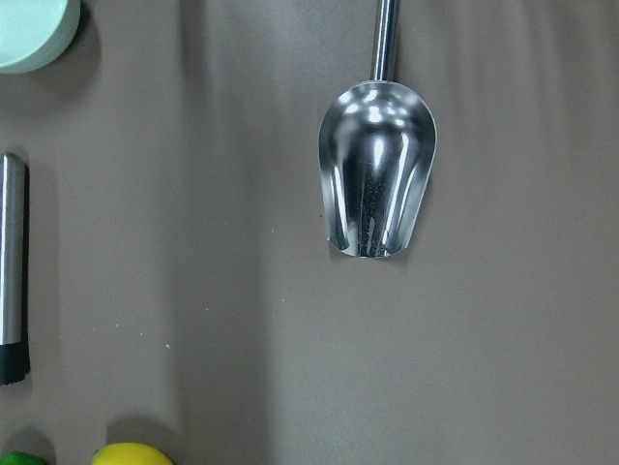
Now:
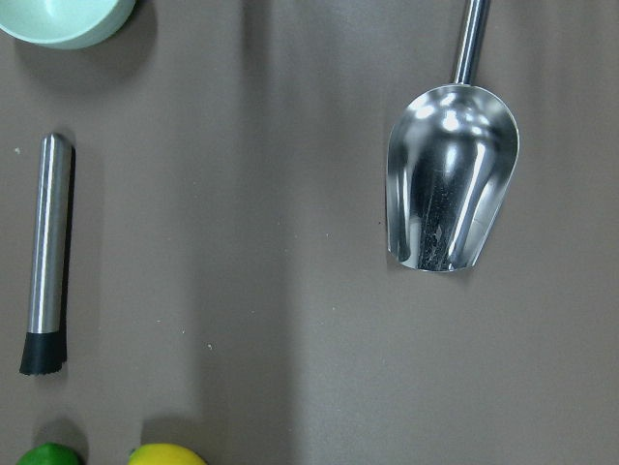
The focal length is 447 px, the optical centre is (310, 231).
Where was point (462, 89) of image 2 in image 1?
[382, 86]
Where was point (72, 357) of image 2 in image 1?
[35, 367]
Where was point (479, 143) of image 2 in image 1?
[403, 135]
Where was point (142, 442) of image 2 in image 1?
[107, 443]
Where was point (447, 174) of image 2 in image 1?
[376, 166]
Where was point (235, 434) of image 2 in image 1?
[197, 429]
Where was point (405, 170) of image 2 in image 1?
[337, 164]
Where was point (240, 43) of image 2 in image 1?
[179, 57]
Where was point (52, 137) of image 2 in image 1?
[5, 156]
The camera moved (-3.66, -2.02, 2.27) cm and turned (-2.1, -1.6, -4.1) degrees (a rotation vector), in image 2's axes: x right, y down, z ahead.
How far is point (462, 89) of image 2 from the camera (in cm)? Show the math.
Match in image 1: (382, 86)
Lens distortion: small
Without the rotation = (382, 86) rotated by (2.1, 1.6, 4.1) degrees = (407, 73)
Shift in x = 407 - 462 = -55 px
Pixels from centre = 407 - 310 = 97 px
Depth = (focal length · move right - pixels from centre · move ahead) / shift = (447 · (-3.66) - 97 · 2.27) / (-55) = (-1636.02 - 220.19) / (-55) = -1856.21 / (-55) = 33.7 cm
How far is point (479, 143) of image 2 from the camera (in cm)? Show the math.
Match in image 1: (403, 135)
Lens distortion: small
Without the rotation = (403, 135) rotated by (2.1, 1.6, 4.1) degrees = (424, 125)
Shift in x = 424 - 479 = -55 px
Pixels from centre = 424 - 310 = 114 px
Depth = (focal length · move right - pixels from centre · move ahead) / shift = (447 · (-3.66) - 114 · 2.27) / (-55) = (-1636.02 - 258.78) / (-55) = -1894.8 / (-55) = 34.5 cm
